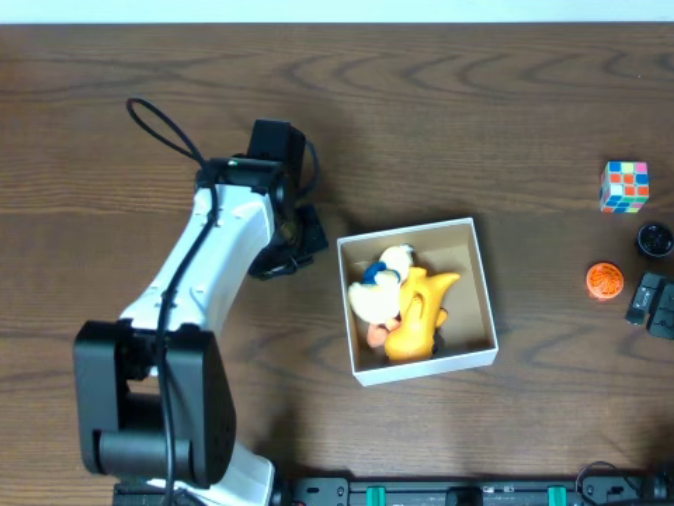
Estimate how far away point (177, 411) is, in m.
0.44
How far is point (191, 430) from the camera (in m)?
0.44
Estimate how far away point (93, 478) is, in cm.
46.4
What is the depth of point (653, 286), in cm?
73.8
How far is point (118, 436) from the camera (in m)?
0.45
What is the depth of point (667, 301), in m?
0.72
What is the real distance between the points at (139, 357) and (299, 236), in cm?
30.0
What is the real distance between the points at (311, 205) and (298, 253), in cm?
6.3
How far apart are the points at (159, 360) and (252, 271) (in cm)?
30.3
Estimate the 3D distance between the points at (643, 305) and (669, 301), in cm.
3.3
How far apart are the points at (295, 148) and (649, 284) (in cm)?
43.0
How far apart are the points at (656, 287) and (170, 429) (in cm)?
53.7
